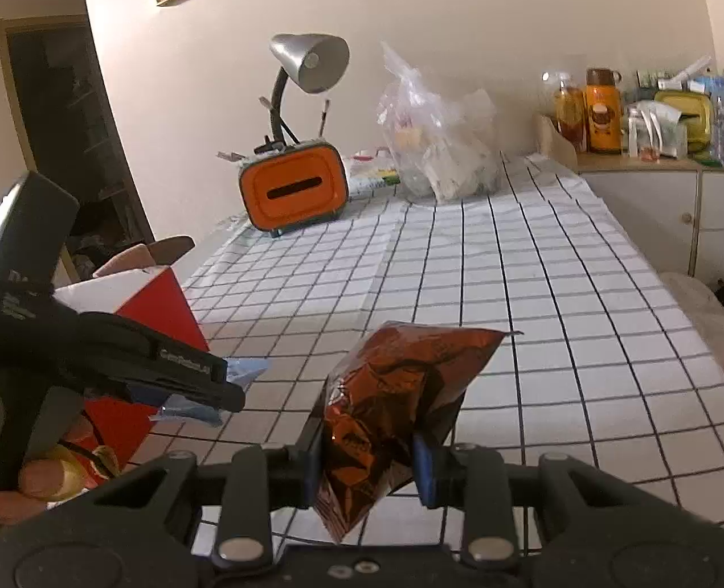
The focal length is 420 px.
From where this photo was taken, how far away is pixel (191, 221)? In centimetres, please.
It's roughly 130 centimetres from the lens.
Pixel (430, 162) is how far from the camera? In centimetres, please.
It's about 70 centimetres away.
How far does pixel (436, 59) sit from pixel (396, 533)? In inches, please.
It comes to 41 inches.
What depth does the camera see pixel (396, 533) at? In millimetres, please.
Roughly 213 millimetres from the viewpoint.
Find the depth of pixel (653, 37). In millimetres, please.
Roughly 770 millimetres from the viewpoint.
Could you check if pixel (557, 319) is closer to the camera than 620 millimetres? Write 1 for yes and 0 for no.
1
